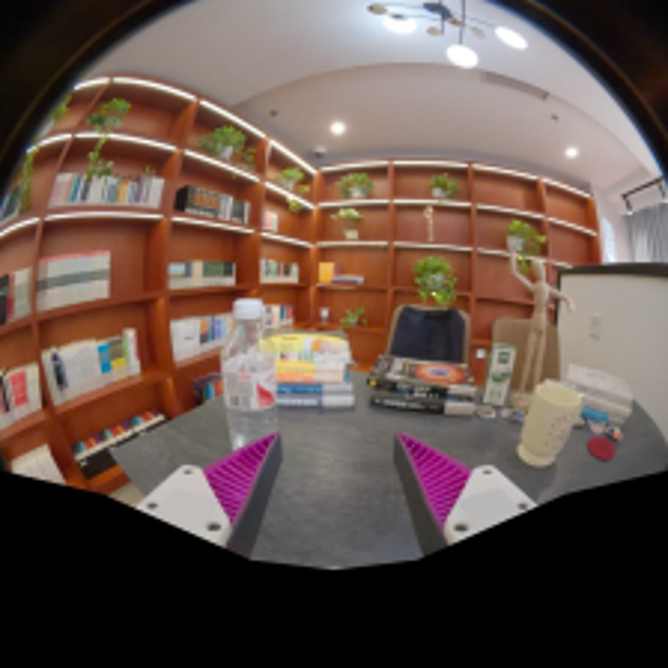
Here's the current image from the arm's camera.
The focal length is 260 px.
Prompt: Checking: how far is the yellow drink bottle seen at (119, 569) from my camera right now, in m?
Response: Yellow drink bottle not visible.

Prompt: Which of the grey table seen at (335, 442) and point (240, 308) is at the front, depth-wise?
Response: point (240, 308)

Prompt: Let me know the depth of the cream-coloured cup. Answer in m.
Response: 0.255

